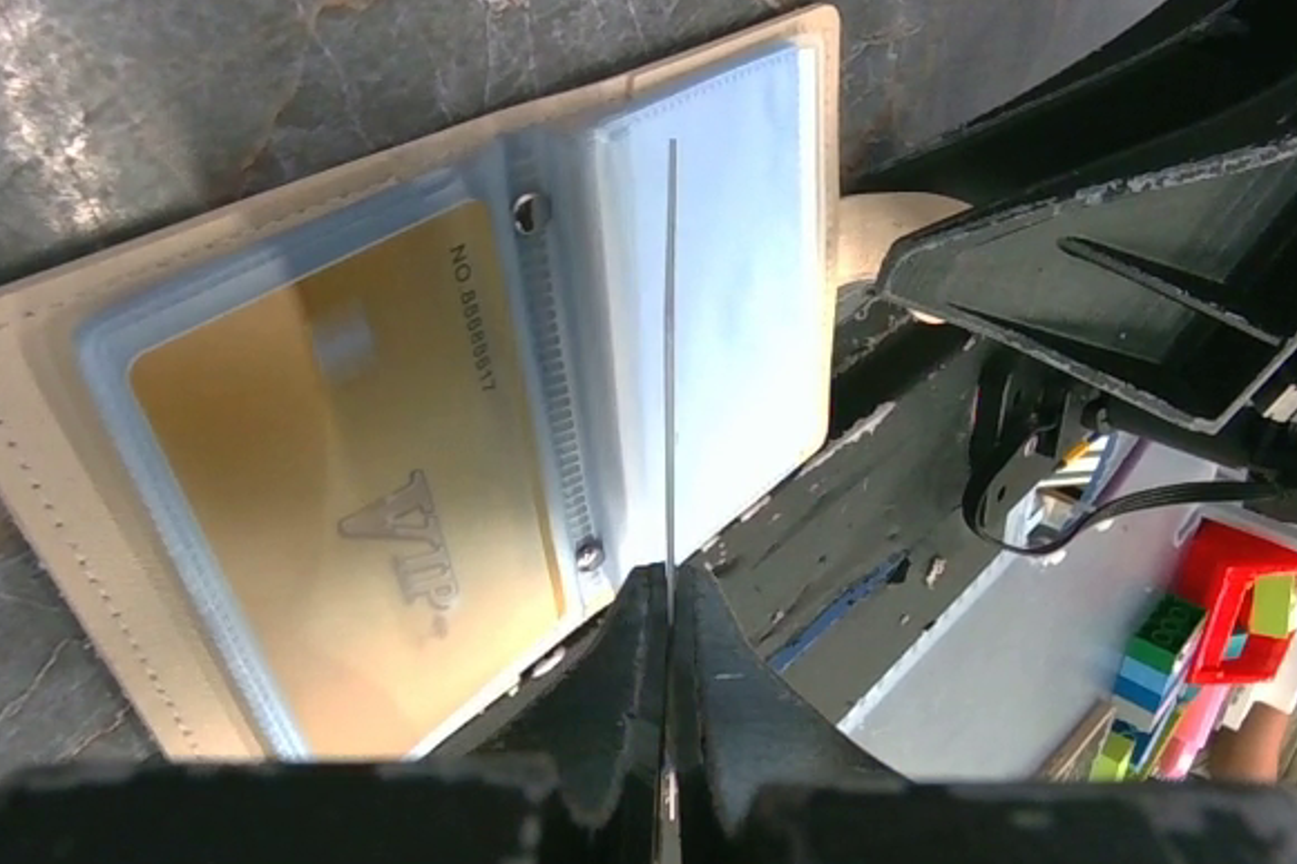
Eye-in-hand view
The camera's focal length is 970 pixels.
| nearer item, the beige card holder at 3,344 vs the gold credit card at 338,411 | The beige card holder. |
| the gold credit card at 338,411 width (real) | 55 mm. |
